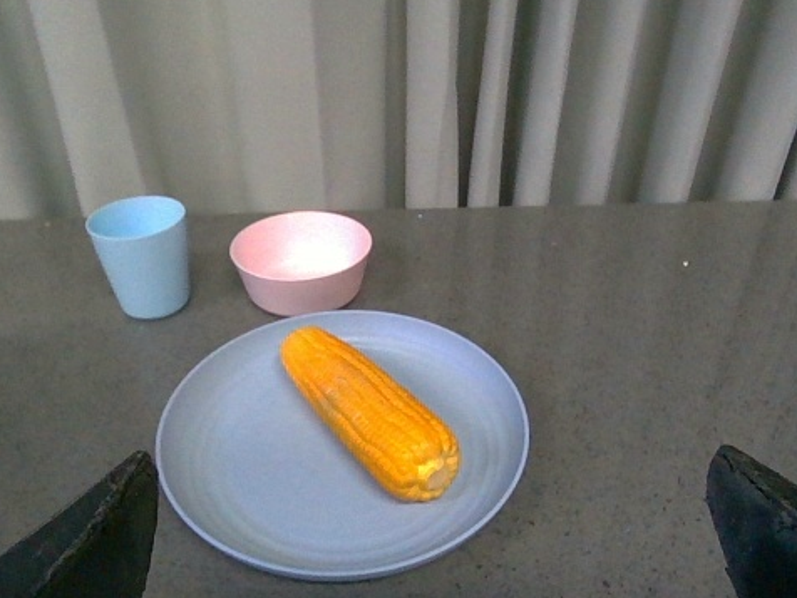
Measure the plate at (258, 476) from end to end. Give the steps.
Actual span ≈ 21.8 cm
Opposite edges: (156, 445), (528, 445)
Span in pixels = 528 - 156 = 372 px
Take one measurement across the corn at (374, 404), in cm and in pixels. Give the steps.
Actual span ≈ 4.8 cm
Opposite edges: (340, 439), (397, 382)
Span in pixels = √((397 - 340)² + (439 - 382)²) = 81 px
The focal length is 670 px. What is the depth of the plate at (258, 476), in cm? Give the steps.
Depth = focal length · actual span / span in pixels = 670 · 21.8 / 372 = 39.3 cm
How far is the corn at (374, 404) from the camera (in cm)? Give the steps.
Depth = focal length · actual span / span in pixels = 670 · 4.8 / 81 = 39.7 cm
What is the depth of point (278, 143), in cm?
67.3
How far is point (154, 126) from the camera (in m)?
0.69
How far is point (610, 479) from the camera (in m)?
0.40
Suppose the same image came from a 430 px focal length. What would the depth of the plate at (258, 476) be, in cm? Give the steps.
Depth = focal length · actual span / span in pixels = 430 · 21.8 / 372 = 25.2 cm
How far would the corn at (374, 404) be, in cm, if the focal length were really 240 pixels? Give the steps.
Depth = focal length · actual span / span in pixels = 240 · 4.8 / 81 = 14.2 cm
